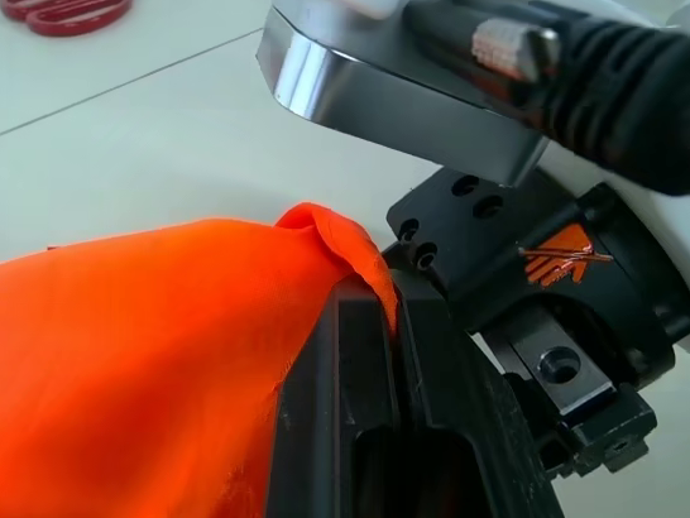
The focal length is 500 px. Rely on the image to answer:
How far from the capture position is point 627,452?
100mm

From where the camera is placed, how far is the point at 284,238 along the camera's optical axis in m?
0.10

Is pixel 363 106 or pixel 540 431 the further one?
pixel 540 431

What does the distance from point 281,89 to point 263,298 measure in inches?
1.69

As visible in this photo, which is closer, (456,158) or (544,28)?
(544,28)

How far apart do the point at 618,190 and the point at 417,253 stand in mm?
41

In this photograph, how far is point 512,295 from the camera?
0.323ft

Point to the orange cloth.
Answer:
(118, 378)

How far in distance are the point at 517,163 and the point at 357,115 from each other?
0.03m

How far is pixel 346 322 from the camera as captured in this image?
0.07 meters

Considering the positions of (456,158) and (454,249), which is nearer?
(456,158)

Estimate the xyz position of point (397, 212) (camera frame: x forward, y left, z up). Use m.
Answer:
(0.117, -0.012, 0.011)

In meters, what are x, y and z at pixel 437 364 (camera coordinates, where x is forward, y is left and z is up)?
(0.066, -0.012, -0.014)

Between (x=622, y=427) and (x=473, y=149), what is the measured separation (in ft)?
0.20

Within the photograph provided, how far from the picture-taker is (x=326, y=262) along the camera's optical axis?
0.11 metres

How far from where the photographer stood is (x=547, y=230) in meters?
0.10

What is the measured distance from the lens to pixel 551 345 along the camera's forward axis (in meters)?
0.10

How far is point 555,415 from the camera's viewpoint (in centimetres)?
9.7
